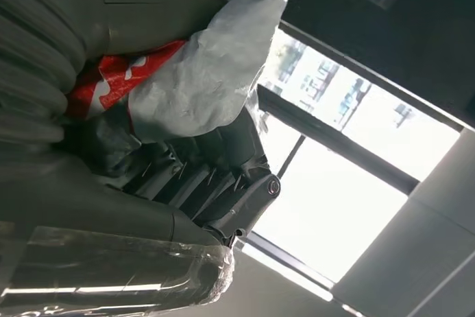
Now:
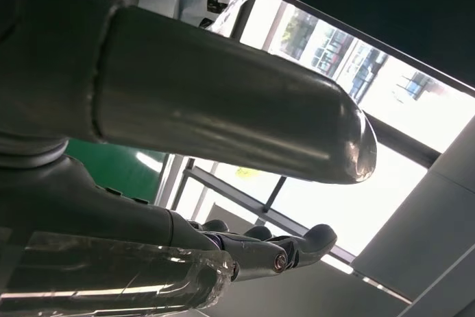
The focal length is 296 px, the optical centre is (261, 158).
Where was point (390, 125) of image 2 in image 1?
[371, 152]
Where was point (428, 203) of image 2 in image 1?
[407, 230]
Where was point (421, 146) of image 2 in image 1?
[401, 173]
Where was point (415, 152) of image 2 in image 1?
[395, 179]
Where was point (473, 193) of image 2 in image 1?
[451, 222]
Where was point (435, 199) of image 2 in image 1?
[415, 227]
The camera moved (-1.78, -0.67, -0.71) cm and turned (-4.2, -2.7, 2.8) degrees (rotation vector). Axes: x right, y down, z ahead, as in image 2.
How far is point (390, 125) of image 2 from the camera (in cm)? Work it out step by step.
Match in image 1: (371, 152)
Lens distortion: small
Without the rotation = (371, 152) rotated by (4.2, 2.7, -2.8) degrees = (387, 124)
Disparity in x = 387 - 390 = -3 px, too small to triangulate
Estimated depth: about 245.5 cm
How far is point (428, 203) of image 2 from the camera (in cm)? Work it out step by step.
Match in image 1: (407, 230)
Lens distortion: small
Without the rotation = (407, 230) rotated by (4.2, 2.7, -2.8) degrees = (425, 201)
Disparity in x = 425 - 428 = -3 px, too small to triangulate
Estimated depth: about 245.7 cm
